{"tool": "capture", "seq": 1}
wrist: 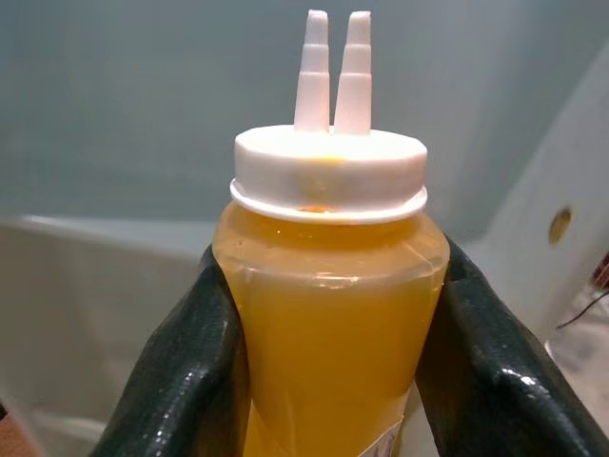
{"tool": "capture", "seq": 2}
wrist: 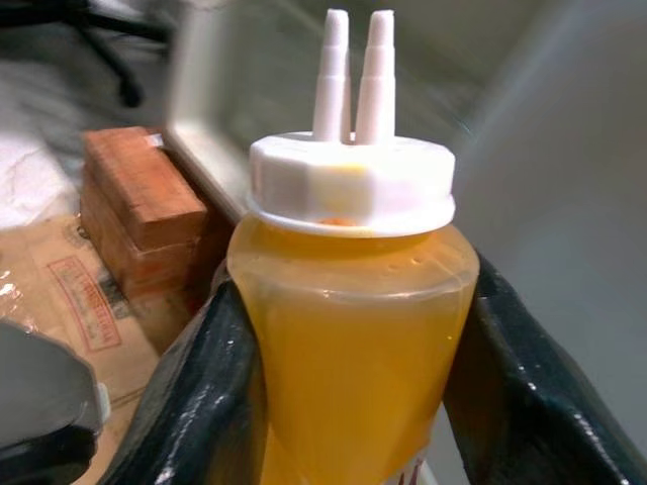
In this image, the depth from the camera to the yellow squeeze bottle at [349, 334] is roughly 61 millimeters.
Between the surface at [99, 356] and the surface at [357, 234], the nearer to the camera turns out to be the surface at [357, 234].
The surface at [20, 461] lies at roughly 225 millimeters from the camera.
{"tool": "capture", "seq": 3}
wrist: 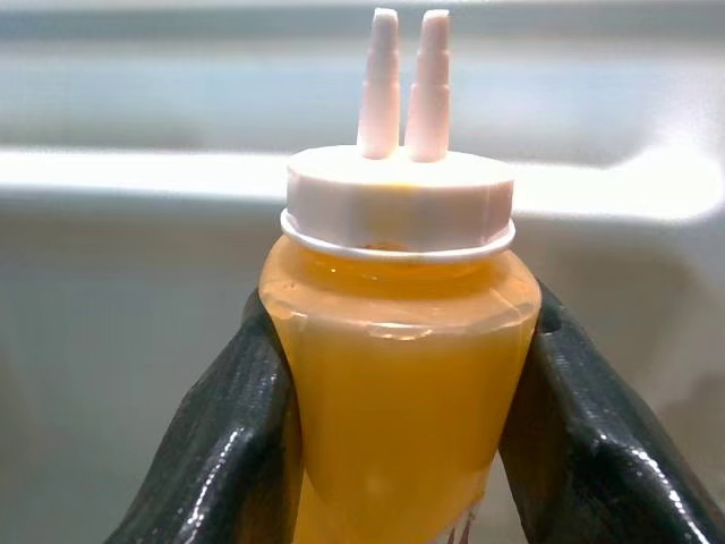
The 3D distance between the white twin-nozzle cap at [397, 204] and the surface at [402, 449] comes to 35 millimeters.
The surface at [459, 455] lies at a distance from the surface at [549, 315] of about 25 millimeters.
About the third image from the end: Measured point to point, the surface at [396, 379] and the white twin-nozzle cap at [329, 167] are 40 millimeters apart.
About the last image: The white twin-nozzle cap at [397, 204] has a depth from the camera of 58 millimeters.
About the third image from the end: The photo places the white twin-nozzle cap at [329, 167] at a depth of 57 millimeters.
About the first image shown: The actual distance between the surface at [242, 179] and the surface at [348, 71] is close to 26 millimeters.
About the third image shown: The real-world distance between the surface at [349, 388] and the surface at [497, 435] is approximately 29 millimeters.
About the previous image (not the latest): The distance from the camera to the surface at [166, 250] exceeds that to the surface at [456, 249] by 538 millimeters.
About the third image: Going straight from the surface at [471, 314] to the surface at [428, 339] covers 8 millimeters.
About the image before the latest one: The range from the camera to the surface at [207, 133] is 635 millimeters.
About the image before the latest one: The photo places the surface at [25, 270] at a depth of 639 millimeters.
